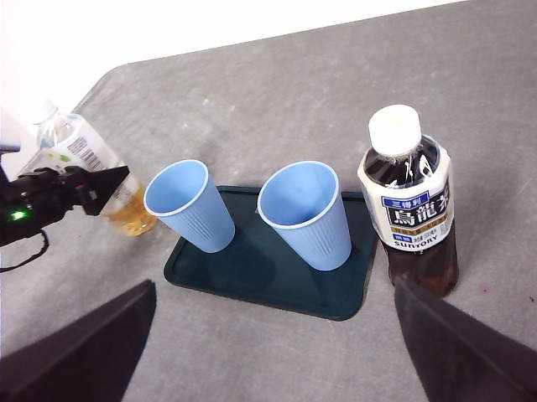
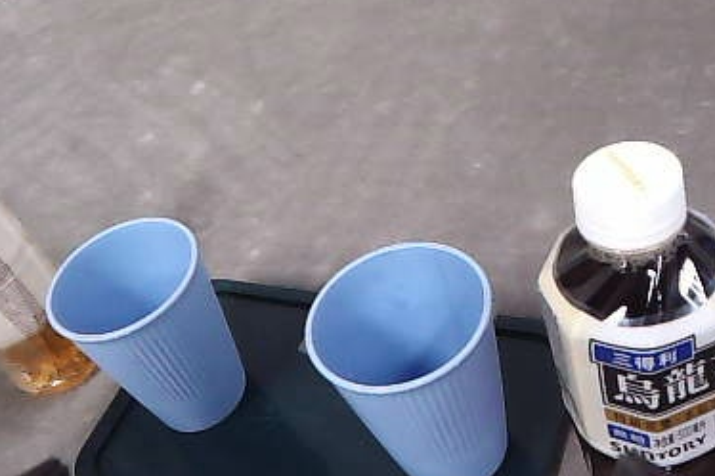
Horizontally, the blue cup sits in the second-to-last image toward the left.
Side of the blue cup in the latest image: left.
